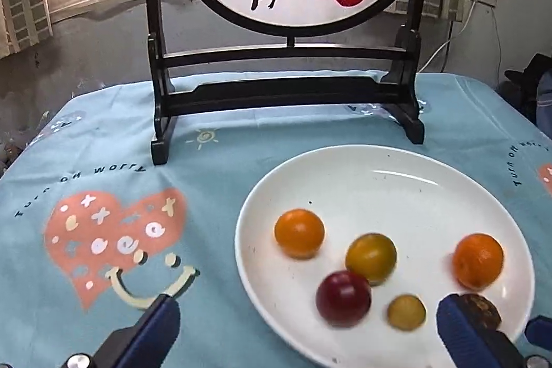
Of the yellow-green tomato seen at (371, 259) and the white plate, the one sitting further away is the white plate.
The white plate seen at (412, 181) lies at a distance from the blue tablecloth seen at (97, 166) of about 15 in.
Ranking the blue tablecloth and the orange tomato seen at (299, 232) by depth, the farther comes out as the blue tablecloth.
